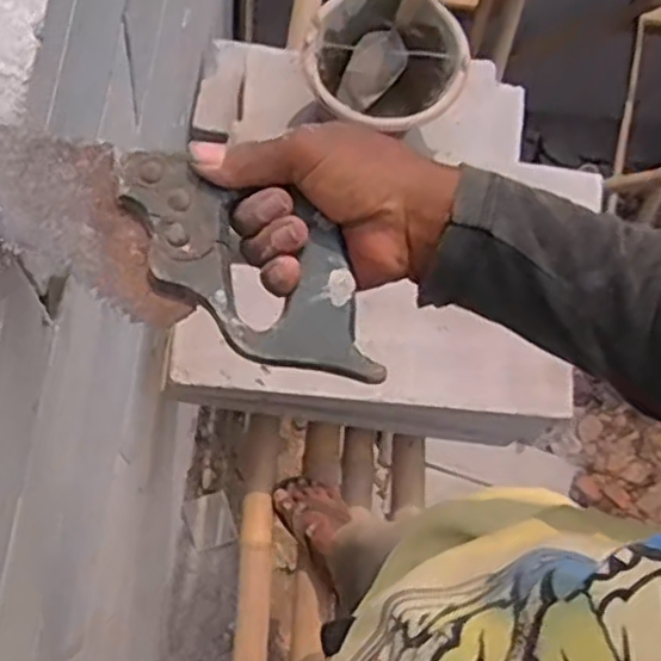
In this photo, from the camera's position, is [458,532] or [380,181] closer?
[380,181]

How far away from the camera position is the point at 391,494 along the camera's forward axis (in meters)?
1.467

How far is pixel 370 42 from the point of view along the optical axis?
55.06 inches

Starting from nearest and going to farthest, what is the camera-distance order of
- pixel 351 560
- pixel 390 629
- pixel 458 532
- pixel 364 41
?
pixel 390 629
pixel 458 532
pixel 351 560
pixel 364 41

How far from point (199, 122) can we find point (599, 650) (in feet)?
4.731

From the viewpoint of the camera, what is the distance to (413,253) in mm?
404

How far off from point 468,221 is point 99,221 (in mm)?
189

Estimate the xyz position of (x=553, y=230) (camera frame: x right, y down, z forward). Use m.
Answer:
(0.100, -0.046, 0.393)

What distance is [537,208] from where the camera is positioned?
15.56 inches

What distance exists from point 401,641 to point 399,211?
197mm

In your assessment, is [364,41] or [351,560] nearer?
[351,560]

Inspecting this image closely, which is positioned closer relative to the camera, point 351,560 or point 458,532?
point 458,532

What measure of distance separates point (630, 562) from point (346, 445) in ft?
4.024

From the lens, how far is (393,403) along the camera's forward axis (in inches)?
49.40

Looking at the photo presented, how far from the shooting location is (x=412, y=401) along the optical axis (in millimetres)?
1252

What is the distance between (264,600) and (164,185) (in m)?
1.125

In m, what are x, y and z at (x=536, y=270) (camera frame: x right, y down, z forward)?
(0.093, -0.028, 0.393)

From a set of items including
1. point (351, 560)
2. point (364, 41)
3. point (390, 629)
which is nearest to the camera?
point (390, 629)

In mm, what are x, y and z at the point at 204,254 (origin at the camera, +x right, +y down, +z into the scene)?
(-66, -39, 404)

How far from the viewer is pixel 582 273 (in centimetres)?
39.3

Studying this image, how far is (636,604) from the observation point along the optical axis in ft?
0.764

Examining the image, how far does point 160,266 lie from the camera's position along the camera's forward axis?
0.400m

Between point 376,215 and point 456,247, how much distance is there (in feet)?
0.135
